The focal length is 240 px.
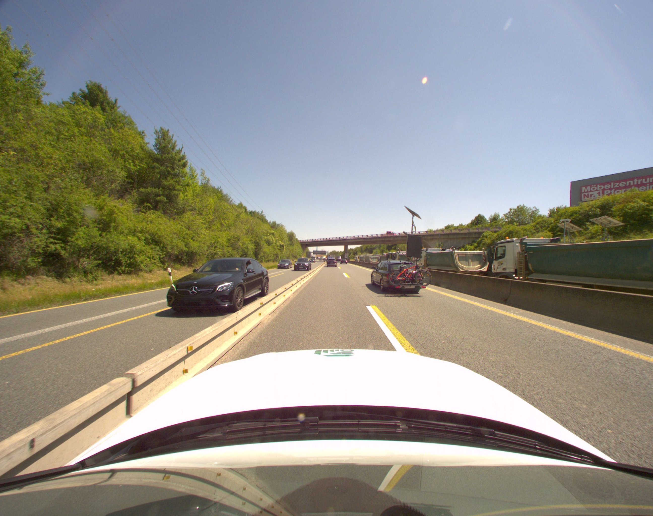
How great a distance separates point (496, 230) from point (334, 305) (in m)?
60.9

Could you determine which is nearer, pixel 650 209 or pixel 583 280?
pixel 583 280

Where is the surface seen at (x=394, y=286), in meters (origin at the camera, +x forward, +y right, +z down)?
(10.05, 2.59, 1.21)

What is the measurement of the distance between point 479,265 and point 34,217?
2473 cm

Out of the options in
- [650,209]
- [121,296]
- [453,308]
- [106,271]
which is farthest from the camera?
[650,209]

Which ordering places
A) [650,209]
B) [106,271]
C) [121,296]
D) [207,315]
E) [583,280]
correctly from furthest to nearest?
[650,209] → [106,271] → [121,296] → [583,280] → [207,315]

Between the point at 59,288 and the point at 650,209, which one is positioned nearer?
the point at 59,288

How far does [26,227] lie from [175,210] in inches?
709

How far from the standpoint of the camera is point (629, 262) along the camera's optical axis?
7.66m

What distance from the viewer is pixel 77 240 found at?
11601 mm

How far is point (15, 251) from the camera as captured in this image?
1015 cm

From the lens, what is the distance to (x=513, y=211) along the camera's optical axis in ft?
218

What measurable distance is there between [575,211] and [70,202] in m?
58.3

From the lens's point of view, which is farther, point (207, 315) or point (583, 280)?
point (583, 280)

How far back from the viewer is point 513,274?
41.3 ft

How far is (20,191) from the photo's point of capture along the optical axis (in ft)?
34.1

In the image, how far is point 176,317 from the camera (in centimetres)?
640

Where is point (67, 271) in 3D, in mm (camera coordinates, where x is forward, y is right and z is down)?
(12051, -13022, 713)

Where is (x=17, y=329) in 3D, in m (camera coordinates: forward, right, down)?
(5.45, -6.99, 1.60)

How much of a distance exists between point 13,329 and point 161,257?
46.8 feet

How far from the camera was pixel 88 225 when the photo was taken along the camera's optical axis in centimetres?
1220

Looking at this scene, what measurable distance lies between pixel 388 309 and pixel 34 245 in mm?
14889

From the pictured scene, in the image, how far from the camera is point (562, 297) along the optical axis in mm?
6369
